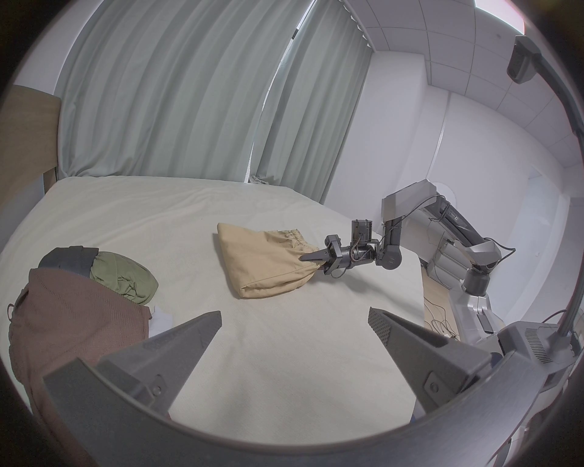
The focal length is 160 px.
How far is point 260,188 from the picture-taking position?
1300mm

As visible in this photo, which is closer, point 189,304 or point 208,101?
point 189,304

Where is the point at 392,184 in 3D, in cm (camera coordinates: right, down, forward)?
(140.5, -69.5, 191.3)

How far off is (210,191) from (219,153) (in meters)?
0.465

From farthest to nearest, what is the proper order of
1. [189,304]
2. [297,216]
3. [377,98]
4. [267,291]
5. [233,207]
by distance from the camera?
[377,98]
[297,216]
[233,207]
[267,291]
[189,304]

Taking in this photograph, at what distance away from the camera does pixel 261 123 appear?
1149 millimetres

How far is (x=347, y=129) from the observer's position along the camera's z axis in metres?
1.927

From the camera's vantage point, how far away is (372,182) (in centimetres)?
198.0

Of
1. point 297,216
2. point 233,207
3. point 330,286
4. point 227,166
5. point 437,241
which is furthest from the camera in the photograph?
point 437,241

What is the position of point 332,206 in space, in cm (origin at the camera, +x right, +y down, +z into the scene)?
(60.6, -40.7, 231.4)

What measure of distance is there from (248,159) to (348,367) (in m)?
1.456

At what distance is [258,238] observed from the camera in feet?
1.465

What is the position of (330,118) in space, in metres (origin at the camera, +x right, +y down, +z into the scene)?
(0.463, -1.392, 1.604)

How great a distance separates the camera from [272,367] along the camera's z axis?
188 millimetres

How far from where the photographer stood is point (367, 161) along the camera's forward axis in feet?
6.337

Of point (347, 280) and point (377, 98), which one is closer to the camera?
point (347, 280)

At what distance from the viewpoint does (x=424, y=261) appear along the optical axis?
205.1cm

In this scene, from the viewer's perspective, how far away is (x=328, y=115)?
1.565 metres

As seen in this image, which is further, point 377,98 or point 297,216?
point 377,98

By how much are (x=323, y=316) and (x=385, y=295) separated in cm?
26.4

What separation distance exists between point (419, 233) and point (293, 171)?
2105 mm

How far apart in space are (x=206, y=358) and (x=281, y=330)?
0.134m

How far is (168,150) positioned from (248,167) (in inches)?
26.82
